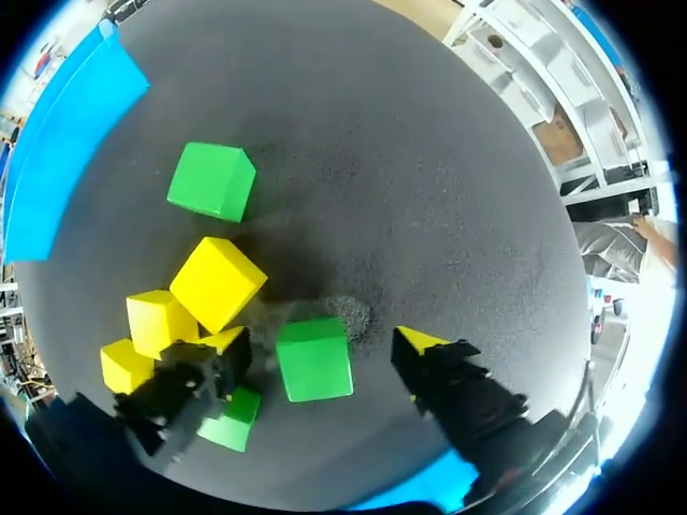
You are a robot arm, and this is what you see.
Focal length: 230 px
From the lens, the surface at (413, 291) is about 11.0 centimetres away.
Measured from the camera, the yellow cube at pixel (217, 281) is 7.9 centimetres away.
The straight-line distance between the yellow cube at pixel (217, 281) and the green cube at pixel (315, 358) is 4.7 centimetres.
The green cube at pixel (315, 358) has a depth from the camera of 7.8 centimetres.
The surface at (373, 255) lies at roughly 10.9 centimetres from the camera.
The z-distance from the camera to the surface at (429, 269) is 11.1 centimetres.
